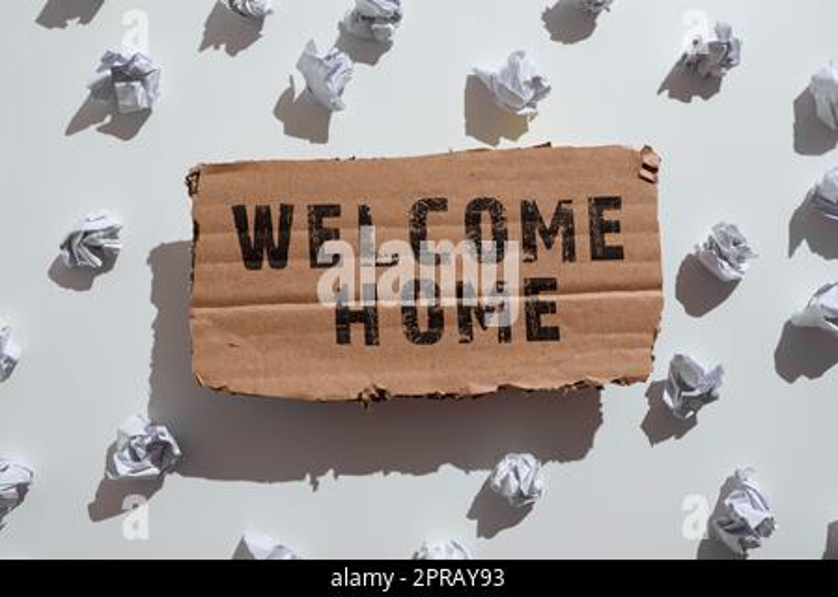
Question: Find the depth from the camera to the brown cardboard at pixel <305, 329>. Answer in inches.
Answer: approx. 31.5 in

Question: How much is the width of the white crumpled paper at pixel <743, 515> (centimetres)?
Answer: approx. 3.6 cm

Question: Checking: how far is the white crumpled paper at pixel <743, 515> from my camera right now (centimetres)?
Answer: approx. 82.3 cm

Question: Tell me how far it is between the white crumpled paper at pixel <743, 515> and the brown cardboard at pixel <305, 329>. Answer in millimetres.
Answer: approx. 297 mm

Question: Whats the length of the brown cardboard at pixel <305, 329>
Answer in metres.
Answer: approx. 0.284 m

